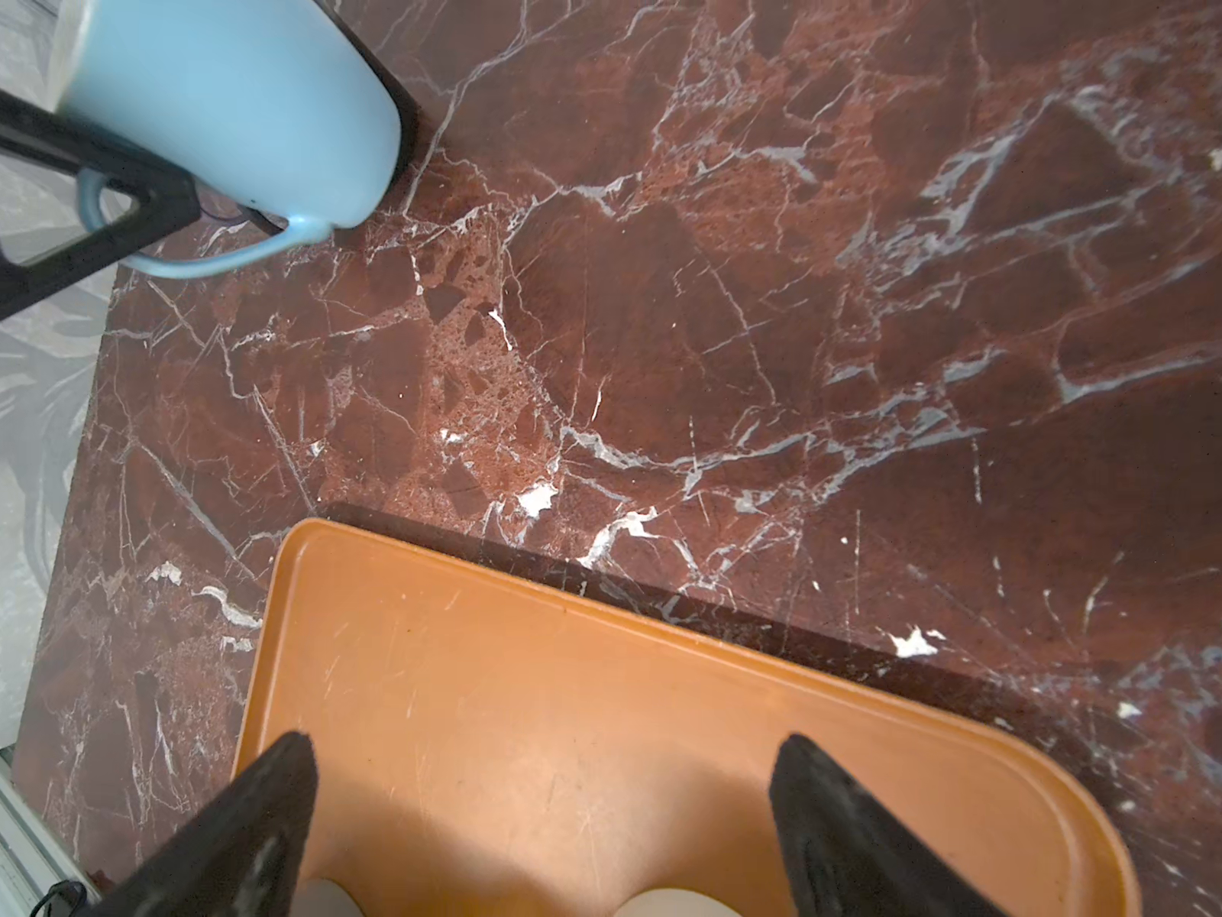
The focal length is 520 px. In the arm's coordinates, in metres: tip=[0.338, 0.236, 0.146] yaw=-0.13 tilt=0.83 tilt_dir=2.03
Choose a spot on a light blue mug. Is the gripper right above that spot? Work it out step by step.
Light blue mug: pixel (241, 87)
Where the gripper would land: (701, 656)
Offset right in the picture ≈ -0.108 m
Offset up in the picture ≈ 0.183 m
Picture right, in the arm's axes = (cos(yaw), sin(yaw)) = (cos(-0.13), sin(-0.13)) = (0.992, -0.130)
Picture up, in the arm's axes = (-sin(yaw), cos(yaw)) = (0.130, 0.992)
Move = offset right × picture right + offset up × picture up = -0.108 × (0.992, -0.130) + 0.183 × (0.130, 0.992) = (-0.083, 0.196) m
Goal = tip + move = (0.338, 0.236) + (-0.083, 0.196) = (0.255, 0.432) m
Distance to move = √((-0.083)² + 0.196²) = 0.213 m
Lined up (within 0.02 m)? 0.213 ≥ 0.02, so no
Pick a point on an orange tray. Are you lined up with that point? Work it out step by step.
Orange tray: pixel (547, 743)
Where the gripper would land: (701, 656)
Offset right in the picture ≈ -0.070 m
Offset up in the picture ≈ -0.039 m
Picture right, in the arm's axes = (cos(yaw), sin(yaw)) = (cos(-0.13), sin(-0.13)) = (0.992, -0.130)
Picture up, in the arm's axes = (-sin(yaw), cos(yaw)) = (0.130, 0.992)
Move = offset right × picture right + offset up × picture up = -0.070 × (0.992, -0.130) + (-0.039) × (0.130, 0.992) = (-0.075, -0.030) m
Goal = tip + move = (0.338, 0.236) + (-0.075, -0.030) = (0.263, 0.206) m
Distance to move = √((-0.075)² + (-0.030)²) = 0.081 m
Lined up (within 0.02 m)? 0.081 ≥ 0.02, so no
